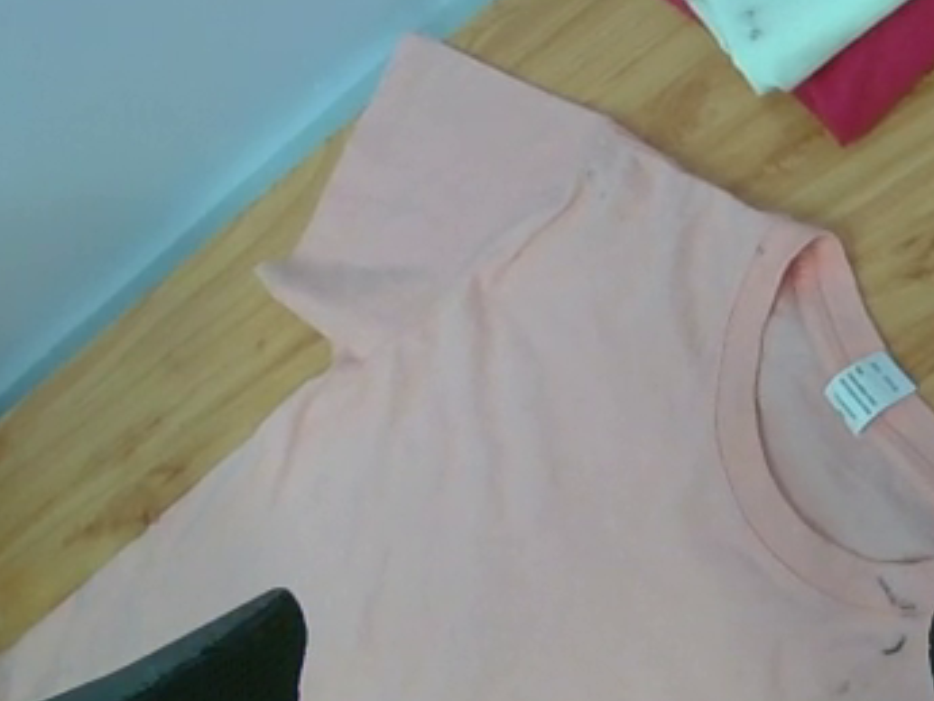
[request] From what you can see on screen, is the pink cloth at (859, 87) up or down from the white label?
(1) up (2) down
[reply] 1
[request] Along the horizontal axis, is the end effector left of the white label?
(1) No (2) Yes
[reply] 2
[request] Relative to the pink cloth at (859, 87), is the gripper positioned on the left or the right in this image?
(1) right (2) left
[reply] 2
